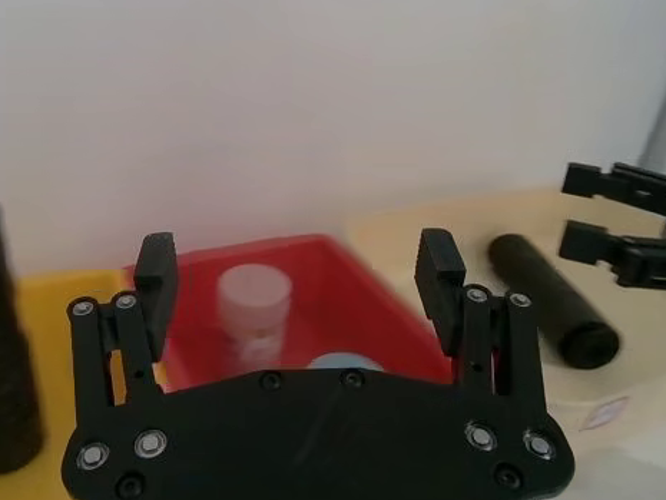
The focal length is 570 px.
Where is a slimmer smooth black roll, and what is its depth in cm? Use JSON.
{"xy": [552, 301], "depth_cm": 52.0}
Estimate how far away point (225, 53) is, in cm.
44.4
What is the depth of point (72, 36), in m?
0.390
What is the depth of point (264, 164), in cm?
50.6
